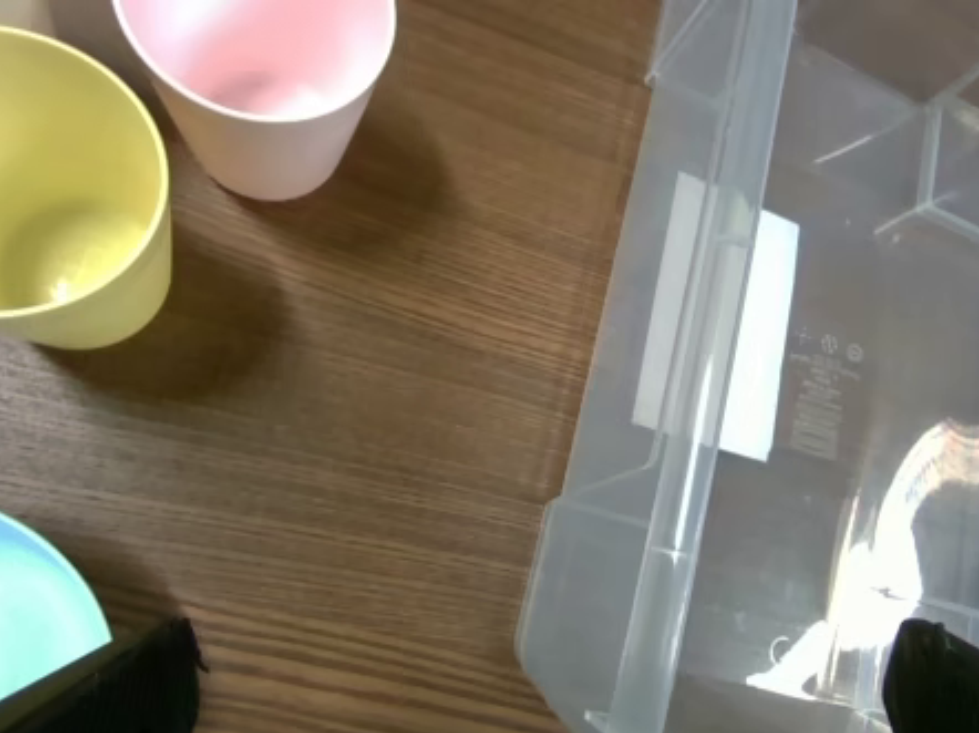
Making a two-panel strip of the yellow cup near (1, 153) and the pink cup near (266, 65) arranged as they are in the photo, which panel goes on the right, the yellow cup near (1, 153) or the pink cup near (266, 65)?
A: the yellow cup B: the pink cup
Answer: B
If a detector's box for the yellow cup near (1, 153) landed squarely on the pink cup near (266, 65), is the box displaced to the right or left of where it belongs?
A: left B: right
Answer: B
